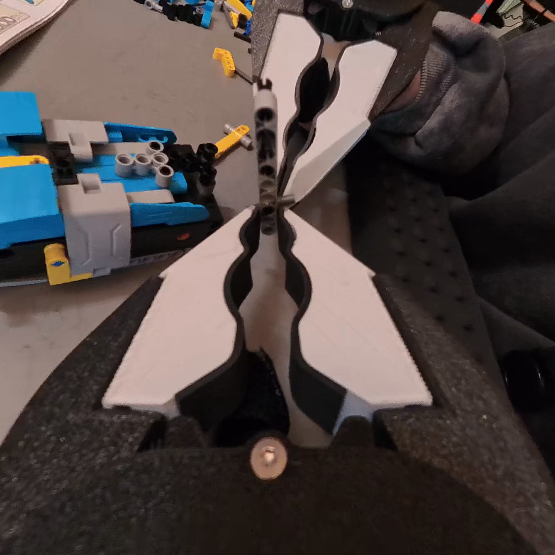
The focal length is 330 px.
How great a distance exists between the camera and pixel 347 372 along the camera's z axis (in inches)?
2.82

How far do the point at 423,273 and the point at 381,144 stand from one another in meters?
0.127

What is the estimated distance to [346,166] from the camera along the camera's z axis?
0.290 meters

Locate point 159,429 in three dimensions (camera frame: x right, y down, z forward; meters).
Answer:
(-0.021, 0.027, 0.063)

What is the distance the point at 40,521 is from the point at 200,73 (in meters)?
0.317

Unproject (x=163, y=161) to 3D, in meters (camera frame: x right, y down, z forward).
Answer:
(-0.055, -0.058, 0.156)

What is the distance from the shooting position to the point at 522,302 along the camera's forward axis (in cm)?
23.1

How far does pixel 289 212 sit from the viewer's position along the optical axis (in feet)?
0.411

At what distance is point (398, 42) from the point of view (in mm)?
156

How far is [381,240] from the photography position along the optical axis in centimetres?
23.7

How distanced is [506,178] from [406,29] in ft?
0.517

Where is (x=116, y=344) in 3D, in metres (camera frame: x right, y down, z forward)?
(-0.036, 0.014, 0.076)

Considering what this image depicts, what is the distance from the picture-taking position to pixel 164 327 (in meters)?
0.080

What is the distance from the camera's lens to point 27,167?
0.117m

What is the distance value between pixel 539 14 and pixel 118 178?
4.017m

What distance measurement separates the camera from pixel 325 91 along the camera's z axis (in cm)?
18.6

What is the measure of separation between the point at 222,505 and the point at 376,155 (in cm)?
29.2

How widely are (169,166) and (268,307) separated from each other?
0.309 feet
